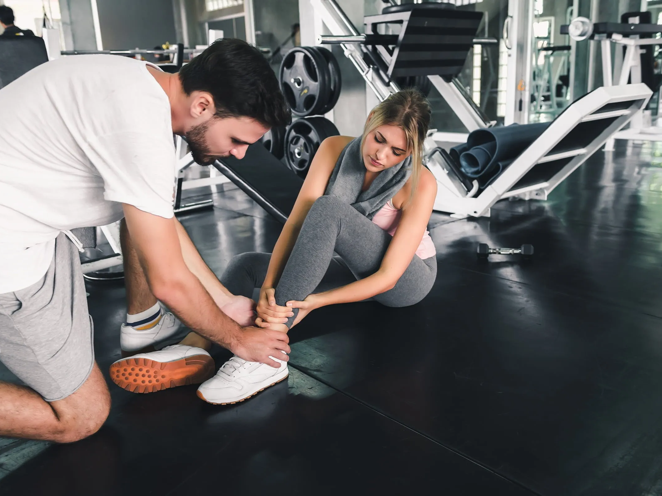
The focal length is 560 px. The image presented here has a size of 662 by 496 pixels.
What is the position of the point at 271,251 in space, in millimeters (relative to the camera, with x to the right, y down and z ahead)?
(-288, 19, 2692)

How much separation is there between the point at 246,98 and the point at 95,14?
31.6 ft

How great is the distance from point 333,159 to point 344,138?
11cm

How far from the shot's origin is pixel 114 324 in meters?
1.91

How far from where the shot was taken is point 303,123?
368 centimetres

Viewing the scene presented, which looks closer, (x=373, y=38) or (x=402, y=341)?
(x=402, y=341)

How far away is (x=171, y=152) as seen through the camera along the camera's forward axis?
3.38 feet

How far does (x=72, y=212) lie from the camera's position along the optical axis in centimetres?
113

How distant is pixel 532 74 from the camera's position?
500 centimetres

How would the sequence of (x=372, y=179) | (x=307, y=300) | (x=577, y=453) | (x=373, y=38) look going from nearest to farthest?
1. (x=577, y=453)
2. (x=307, y=300)
3. (x=372, y=179)
4. (x=373, y=38)

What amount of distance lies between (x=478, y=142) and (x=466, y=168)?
0.55 ft

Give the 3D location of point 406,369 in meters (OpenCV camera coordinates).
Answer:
(0.21, 0.34, 1.56)

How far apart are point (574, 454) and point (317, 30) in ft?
11.9

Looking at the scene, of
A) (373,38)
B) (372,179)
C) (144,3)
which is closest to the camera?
(372,179)

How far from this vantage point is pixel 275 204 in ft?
8.13

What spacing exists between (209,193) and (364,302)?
2476 millimetres

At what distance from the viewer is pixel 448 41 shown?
3.48 metres

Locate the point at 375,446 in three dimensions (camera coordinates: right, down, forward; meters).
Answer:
(0.10, 0.44, 1.23)

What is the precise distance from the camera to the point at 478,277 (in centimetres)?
227

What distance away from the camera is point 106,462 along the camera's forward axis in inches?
47.2

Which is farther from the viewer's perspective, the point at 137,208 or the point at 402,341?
the point at 402,341

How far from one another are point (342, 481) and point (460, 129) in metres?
4.86

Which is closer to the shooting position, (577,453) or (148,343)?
(577,453)
